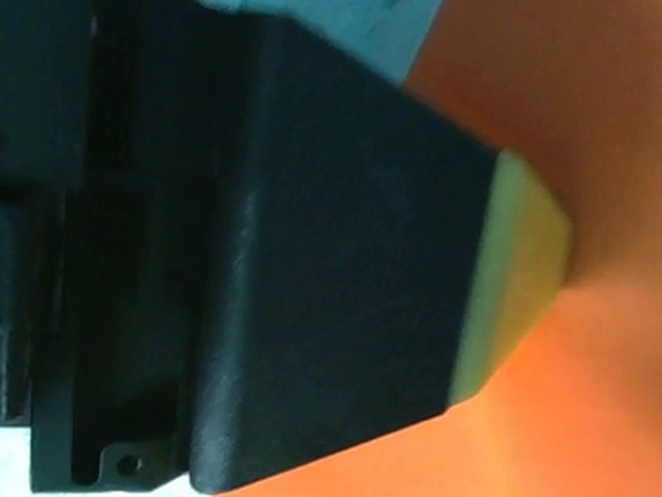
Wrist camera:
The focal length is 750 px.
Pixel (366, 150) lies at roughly 90 millimeters from the camera.
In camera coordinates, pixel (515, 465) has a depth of 139 millimeters.
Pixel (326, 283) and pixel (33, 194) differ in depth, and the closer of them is pixel (33, 194).
